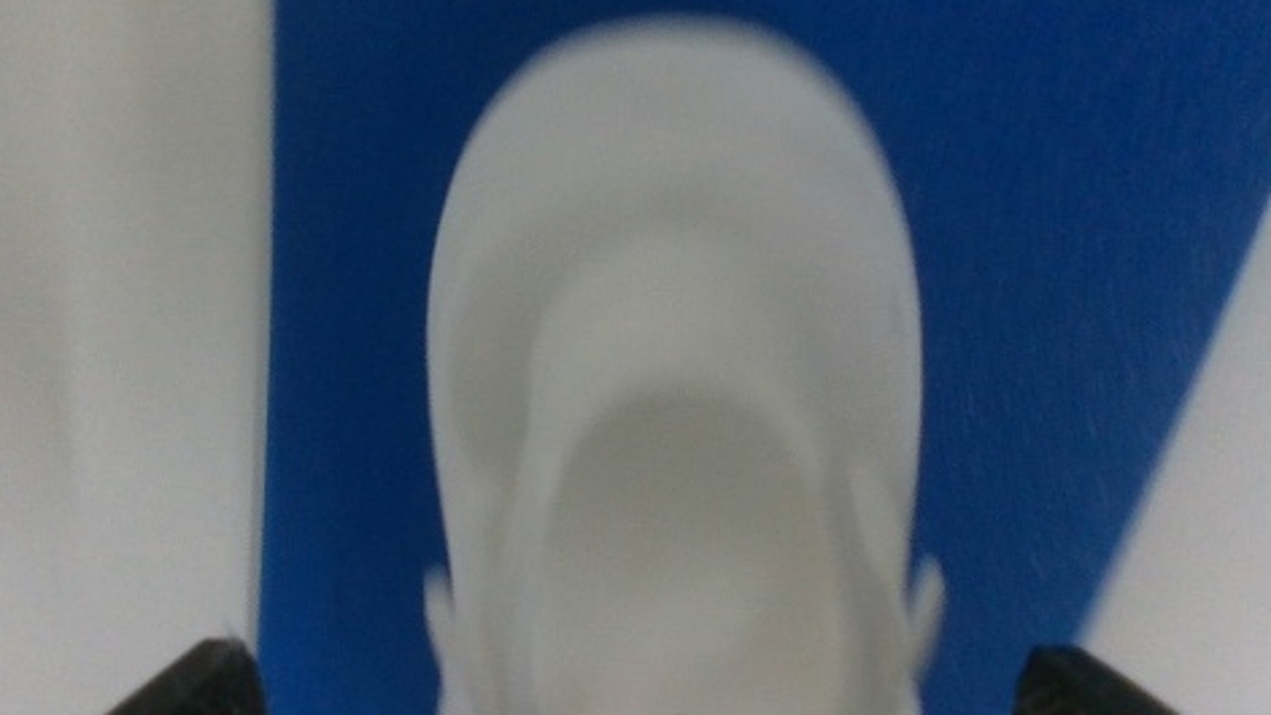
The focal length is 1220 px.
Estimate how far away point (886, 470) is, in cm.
13.8
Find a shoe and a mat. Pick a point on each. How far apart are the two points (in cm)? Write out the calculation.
Shoe: at (675, 335), depth ≈ 13.2 cm
Mat: at (349, 252), depth ≈ 13.1 cm
Difference across the image ≈ 3.6 cm
Depth difference = 13.2 − 13.1 = 0.1 cm
Distance = √(difference across the image² + depth difference²) = √(3.6² + 0.1²) = 3.6 cm
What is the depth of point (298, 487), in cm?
14.3
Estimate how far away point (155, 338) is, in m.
0.136
